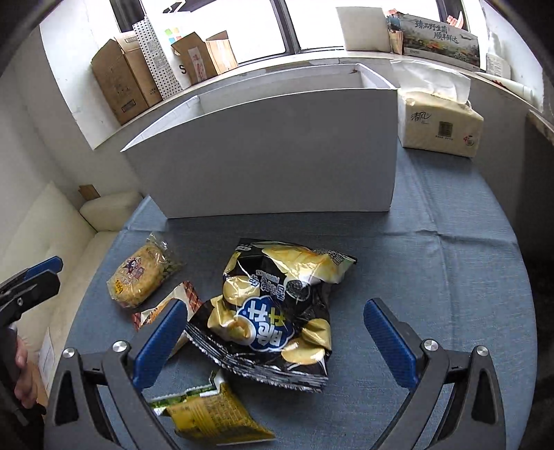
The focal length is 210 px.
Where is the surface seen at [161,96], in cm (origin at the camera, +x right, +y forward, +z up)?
(-44.0, 61.8, 56.7)

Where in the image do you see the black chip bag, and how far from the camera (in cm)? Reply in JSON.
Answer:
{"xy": [277, 311], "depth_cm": 13.1}

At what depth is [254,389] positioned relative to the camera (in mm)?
121

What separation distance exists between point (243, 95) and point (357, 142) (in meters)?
0.257

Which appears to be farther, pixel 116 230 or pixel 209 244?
pixel 116 230

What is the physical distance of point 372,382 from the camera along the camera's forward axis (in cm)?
10.5

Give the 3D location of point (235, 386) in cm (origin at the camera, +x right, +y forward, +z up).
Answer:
(-2.7, 12.6, -10.6)

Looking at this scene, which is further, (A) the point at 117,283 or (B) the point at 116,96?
(B) the point at 116,96

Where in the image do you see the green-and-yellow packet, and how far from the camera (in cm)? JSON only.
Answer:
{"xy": [214, 412], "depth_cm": 9.1}

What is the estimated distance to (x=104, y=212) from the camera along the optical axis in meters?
0.757

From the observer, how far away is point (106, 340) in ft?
0.562

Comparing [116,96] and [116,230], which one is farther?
[116,230]

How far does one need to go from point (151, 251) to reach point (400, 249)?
25.5 centimetres

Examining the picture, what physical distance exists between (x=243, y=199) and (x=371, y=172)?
0.128 meters

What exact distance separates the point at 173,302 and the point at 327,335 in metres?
0.090

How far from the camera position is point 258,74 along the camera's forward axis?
1.055 feet

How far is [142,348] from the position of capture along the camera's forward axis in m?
0.064

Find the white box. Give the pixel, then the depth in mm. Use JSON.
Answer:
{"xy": [270, 152], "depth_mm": 166}

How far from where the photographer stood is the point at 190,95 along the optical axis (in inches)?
14.92

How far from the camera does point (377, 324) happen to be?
90 mm
